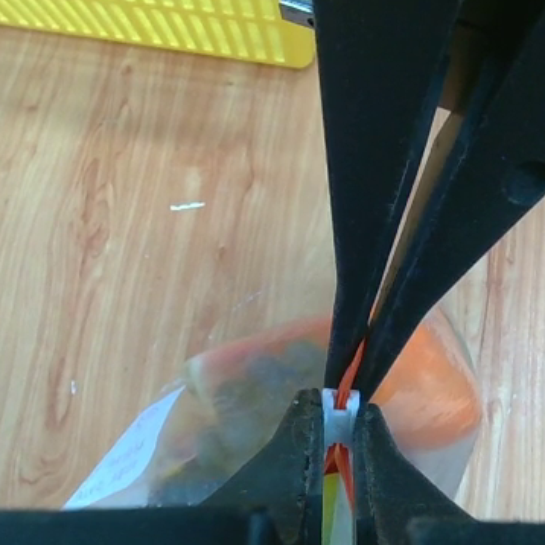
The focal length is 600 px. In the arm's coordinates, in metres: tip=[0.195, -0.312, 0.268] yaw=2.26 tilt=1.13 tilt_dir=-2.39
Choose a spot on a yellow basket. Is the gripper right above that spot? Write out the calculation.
Yellow basket: at (203, 9)
Spot straight below the gripper: (389, 459)
Offset right in the picture ≈ -0.122 m
Offset up in the picture ≈ 0.289 m
Picture right, in the arm's axes = (cos(yaw), sin(yaw)) = (cos(2.26), sin(2.26)) = (-0.636, 0.772)
Picture up, in the arm's axes = (-sin(yaw), cos(yaw)) = (-0.772, -0.636)
Move = offset right × picture right + offset up × picture up = -0.122 × (-0.636, 0.772) + 0.289 × (-0.772, -0.636) = (-0.146, -0.278) m
Goal = tip + move = (0.195, -0.312) + (-0.146, -0.278) = (0.049, -0.590) m
Length of the move = √((-0.146)² + (-0.278)²) = 0.314 m
Lined up (within 0.02 m)? 0.314 ≥ 0.02, so no
